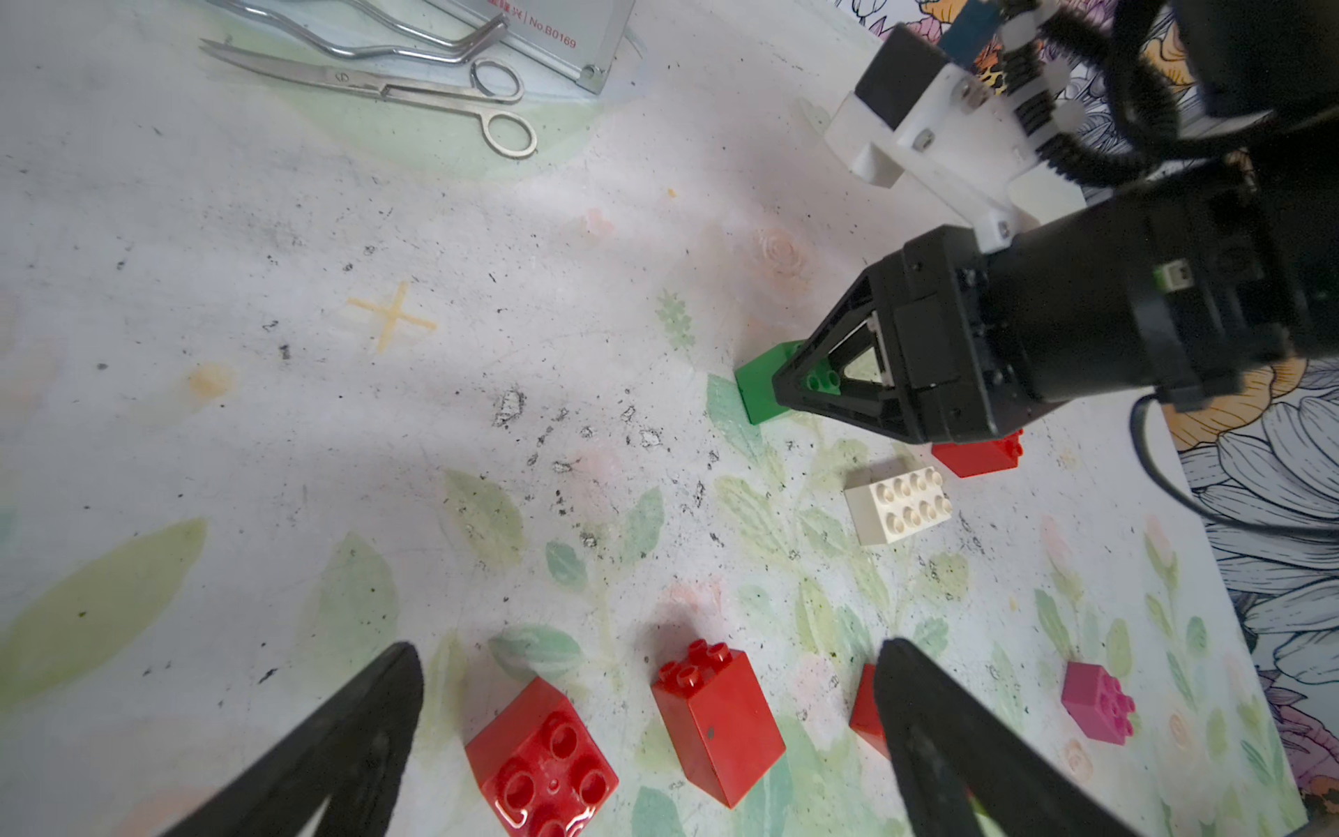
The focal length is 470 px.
Query: From this photo, how wide is the taller red brick at pixel (717, 724)?
Result: Just about 4.2 centimetres.
Query: farther from camera: the taller red brick at pixel (717, 724) or the low red brick at pixel (539, 760)?
Result: The taller red brick is further.
